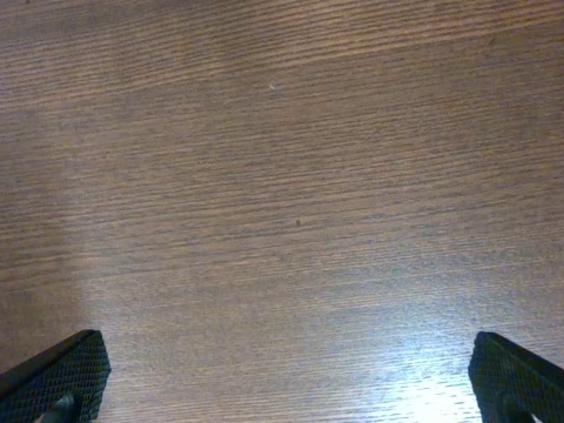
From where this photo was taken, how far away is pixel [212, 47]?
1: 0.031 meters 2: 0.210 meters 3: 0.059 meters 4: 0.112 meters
2
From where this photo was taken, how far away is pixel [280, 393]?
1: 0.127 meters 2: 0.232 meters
2
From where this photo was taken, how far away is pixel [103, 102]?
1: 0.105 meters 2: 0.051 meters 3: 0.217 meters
3
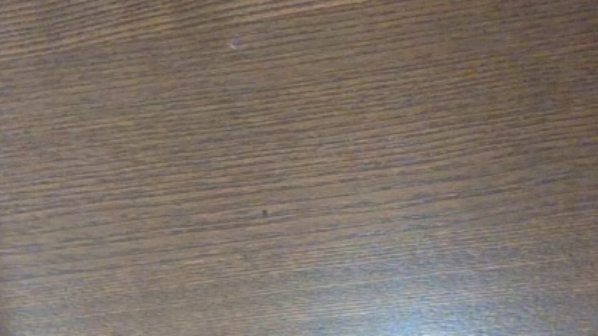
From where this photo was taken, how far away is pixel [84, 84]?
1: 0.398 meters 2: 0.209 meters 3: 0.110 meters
2
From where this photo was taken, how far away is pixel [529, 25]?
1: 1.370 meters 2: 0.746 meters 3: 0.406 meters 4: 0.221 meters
4
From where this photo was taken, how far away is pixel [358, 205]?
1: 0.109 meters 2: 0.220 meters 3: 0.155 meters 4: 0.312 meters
2
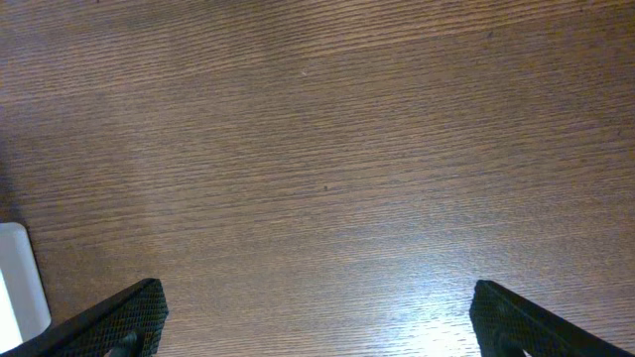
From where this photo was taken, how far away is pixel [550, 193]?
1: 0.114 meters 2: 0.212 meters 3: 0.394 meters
2
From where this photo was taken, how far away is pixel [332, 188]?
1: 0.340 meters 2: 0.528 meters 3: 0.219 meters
3
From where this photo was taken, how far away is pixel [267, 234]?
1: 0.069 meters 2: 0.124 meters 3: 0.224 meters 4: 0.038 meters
3
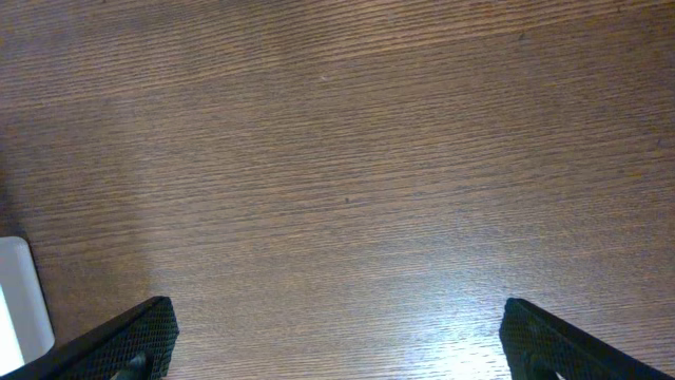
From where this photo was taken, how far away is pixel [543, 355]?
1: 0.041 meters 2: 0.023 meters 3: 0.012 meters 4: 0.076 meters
4
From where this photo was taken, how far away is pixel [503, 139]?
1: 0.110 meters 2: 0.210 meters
2
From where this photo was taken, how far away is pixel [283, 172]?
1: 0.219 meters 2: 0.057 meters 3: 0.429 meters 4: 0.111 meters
1
